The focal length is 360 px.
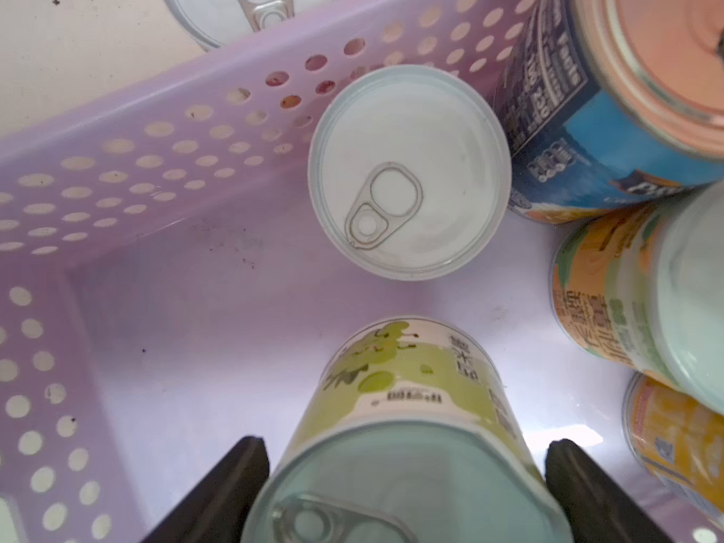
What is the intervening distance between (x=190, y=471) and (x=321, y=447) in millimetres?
163

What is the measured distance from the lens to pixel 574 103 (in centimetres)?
9.0

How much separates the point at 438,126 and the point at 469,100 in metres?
0.015

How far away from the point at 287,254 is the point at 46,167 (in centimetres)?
9.4

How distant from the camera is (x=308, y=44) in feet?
0.383

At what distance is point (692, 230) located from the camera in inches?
3.88

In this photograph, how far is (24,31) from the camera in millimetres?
213

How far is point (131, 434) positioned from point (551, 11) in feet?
0.804

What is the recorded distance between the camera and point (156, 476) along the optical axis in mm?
200

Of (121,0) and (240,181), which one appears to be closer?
(240,181)

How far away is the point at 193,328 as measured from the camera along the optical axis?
0.200 m

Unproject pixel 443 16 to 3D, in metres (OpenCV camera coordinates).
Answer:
(0.029, -0.086, 0.122)

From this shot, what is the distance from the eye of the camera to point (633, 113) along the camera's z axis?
7.7 centimetres

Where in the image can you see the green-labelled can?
[408,381]

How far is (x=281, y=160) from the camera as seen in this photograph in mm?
182

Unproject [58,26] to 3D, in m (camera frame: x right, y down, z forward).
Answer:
(-0.162, -0.125, 0.212)

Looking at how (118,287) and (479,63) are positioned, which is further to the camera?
(118,287)

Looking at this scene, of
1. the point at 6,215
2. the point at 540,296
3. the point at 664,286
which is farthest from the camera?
the point at 540,296
